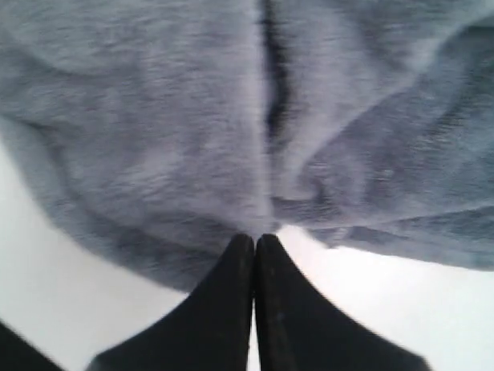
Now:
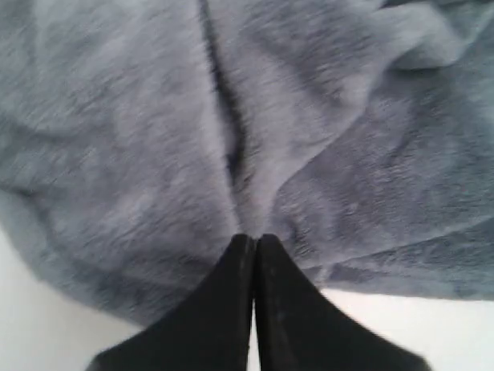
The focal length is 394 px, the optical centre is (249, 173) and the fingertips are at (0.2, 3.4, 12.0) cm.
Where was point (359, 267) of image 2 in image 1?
[380, 229]
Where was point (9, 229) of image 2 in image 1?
[19, 163]
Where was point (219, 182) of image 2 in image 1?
[255, 149]
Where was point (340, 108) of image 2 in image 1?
[399, 72]
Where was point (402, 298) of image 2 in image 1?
[418, 261]
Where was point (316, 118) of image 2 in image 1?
[370, 82]
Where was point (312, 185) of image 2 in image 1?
[348, 146]
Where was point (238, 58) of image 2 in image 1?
[295, 8]
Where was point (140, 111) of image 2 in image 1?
[176, 61]
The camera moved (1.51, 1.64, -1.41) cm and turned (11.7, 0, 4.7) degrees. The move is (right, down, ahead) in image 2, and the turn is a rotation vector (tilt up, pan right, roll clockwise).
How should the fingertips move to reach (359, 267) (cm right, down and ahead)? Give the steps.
Same point in image 1: (380, 229)
Lens distortion: small
Corrected for the turn = (380, 229) rotated by (-11.7, 0, -4.7) degrees = (394, 303)
Shift in y = 303 - 267 = 36 px
Pixels from centre = 303 - 173 = 130 px
Depth = (focal length · move down - pixels from centre · move ahead) / shift = (394 · 1.64 - 130 · (-1.41)) / 36 = (646.16 - (-183.3)) / 36 = 829.46 / 36 = 23.0 cm
Right of the camera = (x - centre x) · depth / focal length = (359 - 249) · 23.0 / 394 = 6.4 cm
Down from the camera = (y - centre y) · depth / focal length = (267 - 173) · 23.0 / 394 = 5.5 cm
From the fingertips = (right, down, depth) - fingertips = (6.4, 5.5, 23.0) - (0.2, 3.4, 12.0) = (6.2, 2.1, 11.0) cm
If I closed now, would that point be between the fingertips? no
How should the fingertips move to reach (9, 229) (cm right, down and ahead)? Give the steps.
Same point in image 1: (19, 163)
Lens distortion: small
Corrected for the turn = (19, 163) rotated by (-11.7, 0, -4.7) degrees = (17, 264)
Shift in y = 264 - 229 = 35 px
Pixels from centre = 264 - 173 = 91 px
Depth = (focal length · move down - pixels from centre · move ahead) / shift = (394 · 1.64 - 91 · (-1.41)) / 35 = (646.16 - (-128.31)) / 35 = 774.47 / 35 = 22.1 cm
Right of the camera ≈ -13.3 cm
Down from the camera ≈ 3.1 cm
From the fingertips = (right, down, depth) - fingertips = (-13.3, 3.1, 22.1) - (0.2, 3.4, 12.0) = (-13.5, -0.3, 10.1) cm
If I closed now, would that point be between the fingertips? no
